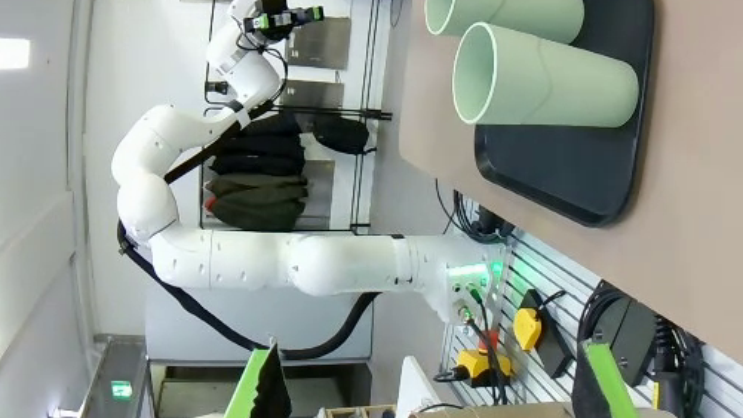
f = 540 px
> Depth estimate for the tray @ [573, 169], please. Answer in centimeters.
57.5
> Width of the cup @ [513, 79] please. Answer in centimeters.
7.2
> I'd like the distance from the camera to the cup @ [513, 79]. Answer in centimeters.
41.5
